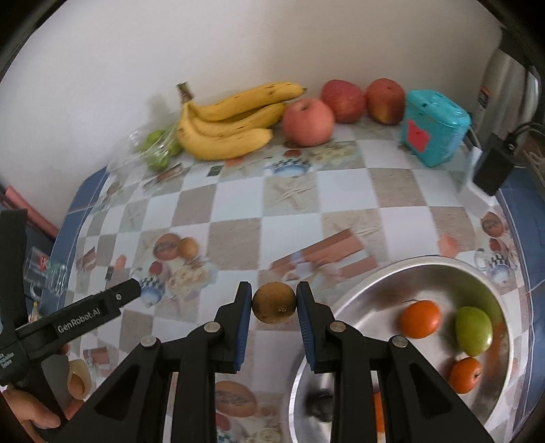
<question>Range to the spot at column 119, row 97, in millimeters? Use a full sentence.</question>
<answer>The camera sees the spot at column 119, row 97 at a depth of 308 millimeters.</answer>
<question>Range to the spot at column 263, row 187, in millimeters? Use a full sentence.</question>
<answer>The camera sees the spot at column 263, row 187 at a depth of 258 millimeters.</answer>
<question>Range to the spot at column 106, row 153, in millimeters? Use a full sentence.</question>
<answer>The camera sees the spot at column 106, row 153 at a depth of 441 millimeters.</answer>
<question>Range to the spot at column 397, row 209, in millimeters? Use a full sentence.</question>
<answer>The camera sees the spot at column 397, row 209 at a depth of 202 millimeters.</answer>
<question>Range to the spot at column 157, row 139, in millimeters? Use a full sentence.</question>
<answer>The camera sees the spot at column 157, row 139 at a depth of 366 millimeters.</answer>
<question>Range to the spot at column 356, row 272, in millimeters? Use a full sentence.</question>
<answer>The camera sees the spot at column 356, row 272 at a depth of 186 millimeters.</answer>
